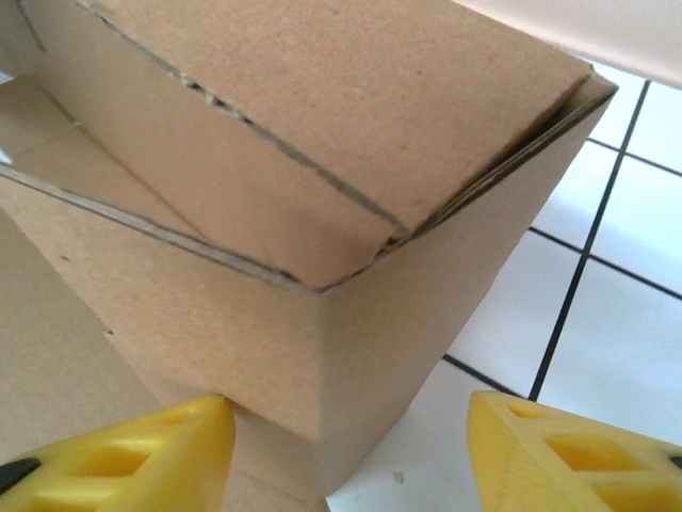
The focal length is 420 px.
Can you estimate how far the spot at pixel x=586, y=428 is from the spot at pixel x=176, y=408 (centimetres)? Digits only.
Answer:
7.6
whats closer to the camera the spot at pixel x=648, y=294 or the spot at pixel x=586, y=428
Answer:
spot at pixel x=586, y=428
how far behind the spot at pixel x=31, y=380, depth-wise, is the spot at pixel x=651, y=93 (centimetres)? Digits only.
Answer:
13.3
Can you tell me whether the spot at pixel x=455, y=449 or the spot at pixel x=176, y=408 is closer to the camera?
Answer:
spot at pixel x=176, y=408
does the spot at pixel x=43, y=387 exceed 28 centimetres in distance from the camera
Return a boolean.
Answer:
false
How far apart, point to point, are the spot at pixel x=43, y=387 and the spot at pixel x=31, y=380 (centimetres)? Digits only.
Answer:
0.7
